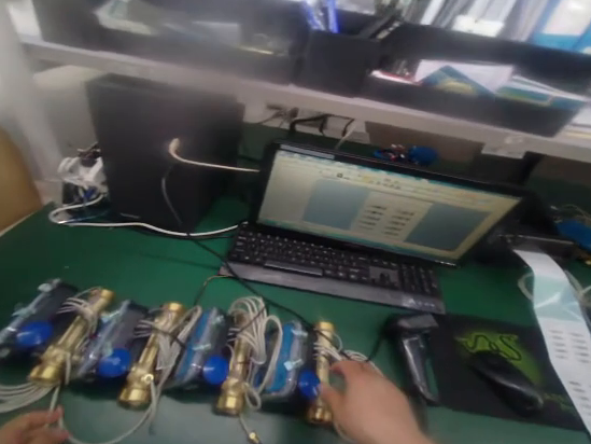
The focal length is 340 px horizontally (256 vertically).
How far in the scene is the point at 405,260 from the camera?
77.6 cm

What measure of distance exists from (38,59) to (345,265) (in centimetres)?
71.7

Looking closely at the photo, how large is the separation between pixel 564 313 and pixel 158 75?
937 millimetres

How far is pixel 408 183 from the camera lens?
0.58 metres

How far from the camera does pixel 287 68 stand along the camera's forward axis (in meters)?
0.40

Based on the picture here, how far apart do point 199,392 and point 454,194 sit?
0.56 m

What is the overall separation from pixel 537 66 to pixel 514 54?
0.04 metres

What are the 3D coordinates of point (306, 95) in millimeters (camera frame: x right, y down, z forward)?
(15, -228, 435)

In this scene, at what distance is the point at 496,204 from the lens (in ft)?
1.94

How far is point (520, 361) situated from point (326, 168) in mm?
570

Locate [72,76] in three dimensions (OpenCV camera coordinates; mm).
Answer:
(-357, -304, 481)

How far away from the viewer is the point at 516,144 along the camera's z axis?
47.3 cm

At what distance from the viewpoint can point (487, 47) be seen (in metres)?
0.41

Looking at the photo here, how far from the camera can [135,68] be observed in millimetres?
435

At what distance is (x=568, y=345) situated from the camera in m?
0.73

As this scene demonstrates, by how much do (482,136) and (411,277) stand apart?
1.361 ft

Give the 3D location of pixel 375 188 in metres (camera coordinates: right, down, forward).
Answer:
(0.140, -0.079, 0.601)

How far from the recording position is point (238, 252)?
0.71 meters
